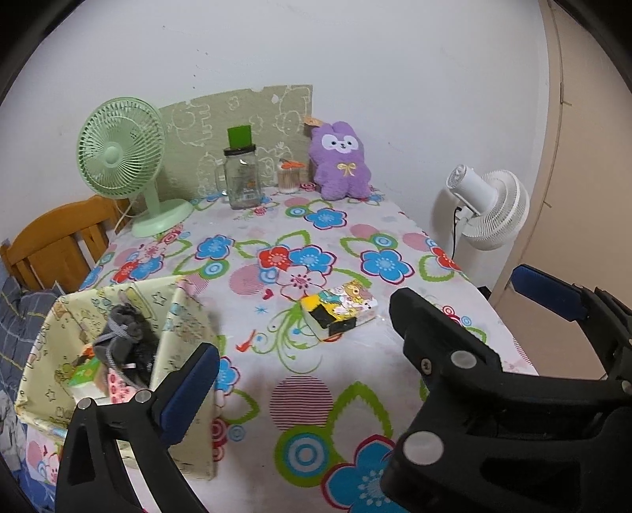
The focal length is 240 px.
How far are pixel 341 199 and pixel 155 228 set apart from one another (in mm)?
439

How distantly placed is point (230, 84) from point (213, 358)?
0.64 m

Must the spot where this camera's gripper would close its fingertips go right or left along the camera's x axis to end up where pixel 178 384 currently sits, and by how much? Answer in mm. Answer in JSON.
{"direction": "left", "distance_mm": 52}

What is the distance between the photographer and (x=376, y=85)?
0.50m

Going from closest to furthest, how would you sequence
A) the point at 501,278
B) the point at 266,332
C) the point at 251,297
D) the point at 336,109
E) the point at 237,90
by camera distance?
the point at 266,332, the point at 251,297, the point at 237,90, the point at 336,109, the point at 501,278

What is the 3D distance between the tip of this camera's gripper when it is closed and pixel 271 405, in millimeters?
115

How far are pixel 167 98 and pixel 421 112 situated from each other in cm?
71.8

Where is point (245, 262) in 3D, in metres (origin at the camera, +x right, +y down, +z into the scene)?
(-0.113, -0.021, 0.364)

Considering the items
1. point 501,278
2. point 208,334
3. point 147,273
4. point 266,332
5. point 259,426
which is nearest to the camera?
point 259,426

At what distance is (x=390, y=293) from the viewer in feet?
1.01

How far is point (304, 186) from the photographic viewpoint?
24.75 inches

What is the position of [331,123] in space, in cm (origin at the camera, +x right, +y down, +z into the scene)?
(3.5, -40.9, 56.0)

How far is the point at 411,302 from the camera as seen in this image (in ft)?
0.27

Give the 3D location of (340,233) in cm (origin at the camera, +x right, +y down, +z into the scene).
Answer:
(3.9, -7.5, 42.5)

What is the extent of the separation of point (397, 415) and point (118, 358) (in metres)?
0.25

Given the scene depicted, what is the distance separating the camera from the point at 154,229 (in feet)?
1.48

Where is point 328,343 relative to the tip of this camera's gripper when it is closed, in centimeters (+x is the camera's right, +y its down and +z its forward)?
(1.1, 3.7, 12.0)

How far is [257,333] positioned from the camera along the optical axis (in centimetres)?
26.1

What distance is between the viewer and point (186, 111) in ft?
1.47

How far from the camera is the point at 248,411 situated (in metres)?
0.19

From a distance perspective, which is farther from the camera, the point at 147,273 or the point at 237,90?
the point at 237,90

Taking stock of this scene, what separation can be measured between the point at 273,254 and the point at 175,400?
1.061 ft

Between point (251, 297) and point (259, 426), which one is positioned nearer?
point (259, 426)

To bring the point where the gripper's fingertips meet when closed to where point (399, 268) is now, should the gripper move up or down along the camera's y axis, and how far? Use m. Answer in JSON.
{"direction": "up", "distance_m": 0.046}

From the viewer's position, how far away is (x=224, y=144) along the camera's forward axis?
537mm

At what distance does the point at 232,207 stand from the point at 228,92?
0.31 metres

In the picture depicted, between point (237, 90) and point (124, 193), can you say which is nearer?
point (124, 193)
